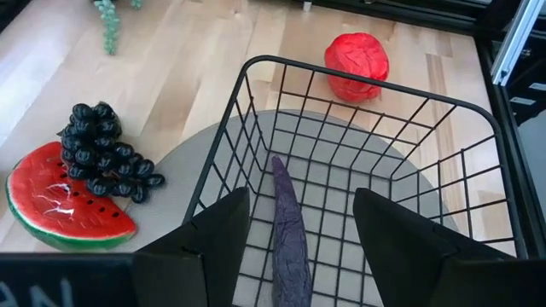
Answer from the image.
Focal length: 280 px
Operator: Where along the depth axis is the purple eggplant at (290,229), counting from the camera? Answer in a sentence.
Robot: The distance between the camera and the purple eggplant at (290,229) comes out to 26.5 cm.
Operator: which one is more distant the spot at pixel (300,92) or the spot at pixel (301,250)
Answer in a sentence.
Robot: Of the spot at pixel (300,92) and the spot at pixel (301,250), the camera is farther from the spot at pixel (300,92).
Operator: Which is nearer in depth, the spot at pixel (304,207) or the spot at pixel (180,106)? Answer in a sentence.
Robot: In the depth comparison of the spot at pixel (304,207) and the spot at pixel (180,106), the closer one is the spot at pixel (304,207).
